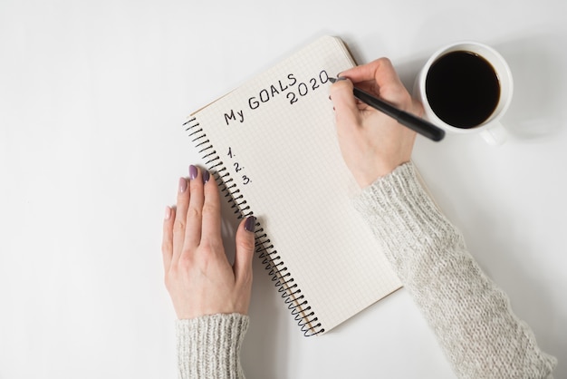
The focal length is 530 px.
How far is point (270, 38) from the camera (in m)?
0.59
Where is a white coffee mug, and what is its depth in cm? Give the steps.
Pixel: (500, 107)
Edges: (437, 51), (505, 139)
Size in the image = √((505 - 437)² + (139 - 51)²) = 111 px
Physical size ≈ 10.7 cm
Distance from the camera = focal length × physical size / size in the image = 530 × 10.7 / 111 = 51.1 cm
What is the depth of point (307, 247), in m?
0.56
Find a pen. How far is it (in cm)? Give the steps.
Pixel: (399, 115)
Edges: (329, 78), (443, 137)
Size in the image = √((443 - 329)² + (137 - 78)²) = 128 px
Physical size ≈ 11.6 cm
Distance from the camera = focal length × physical size / size in the image = 530 × 11.6 / 128 = 48.0 cm
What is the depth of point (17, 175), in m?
0.61
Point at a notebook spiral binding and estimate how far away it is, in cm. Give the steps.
Pixel: (261, 237)
Edges: (188, 121), (315, 335)
Size in the image = √((315 - 188)² + (335 - 121)²) = 249 px
Physical size ≈ 26.6 cm
Distance from the camera = focal length × physical size / size in the image = 530 × 26.6 / 249 = 56.6 cm
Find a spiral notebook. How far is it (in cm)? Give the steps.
Pixel: (295, 186)
Edges: (260, 74), (341, 322)
Size in the image = √((341 - 260)² + (322 - 74)²) = 261 px
Physical size ≈ 27.8 cm
Distance from the camera = focal length × physical size / size in the image = 530 × 27.8 / 261 = 56.5 cm
